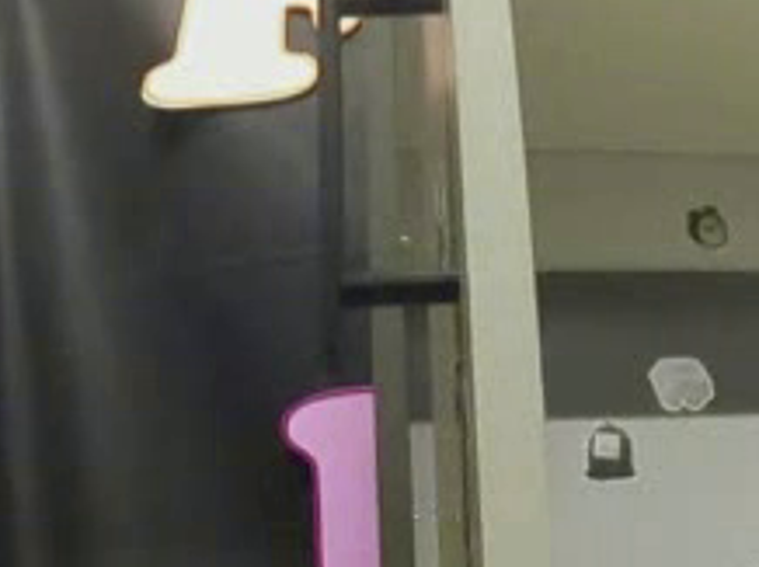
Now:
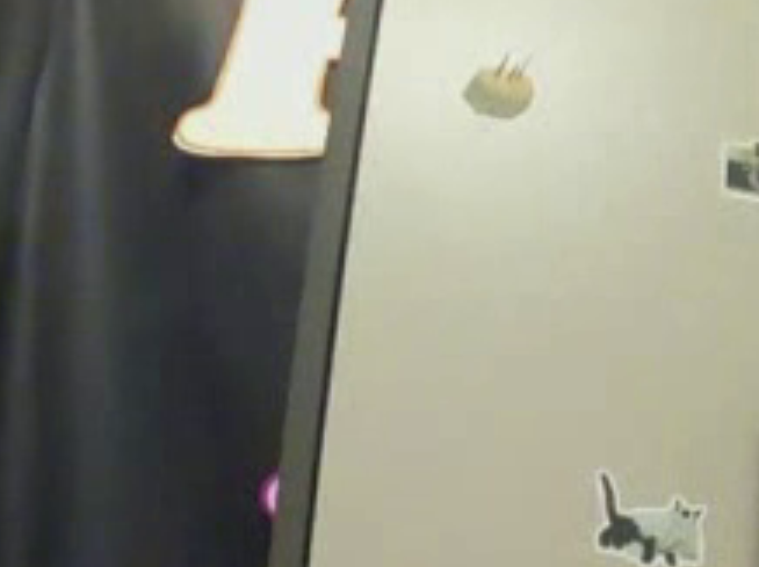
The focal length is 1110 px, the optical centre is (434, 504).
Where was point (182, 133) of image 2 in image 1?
[150, 90]
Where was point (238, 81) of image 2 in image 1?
[198, 37]
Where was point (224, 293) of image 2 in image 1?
[215, 242]
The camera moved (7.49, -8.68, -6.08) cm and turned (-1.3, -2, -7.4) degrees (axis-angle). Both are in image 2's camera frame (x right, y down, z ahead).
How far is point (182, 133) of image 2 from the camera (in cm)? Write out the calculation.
In image 1: (150, 90)
Lens distortion: too large to triangulate
Depth: about 106.6 cm
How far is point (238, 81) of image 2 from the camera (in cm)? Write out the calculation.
In image 1: (198, 37)
Lens distortion: too large to triangulate
Depth: about 107.2 cm
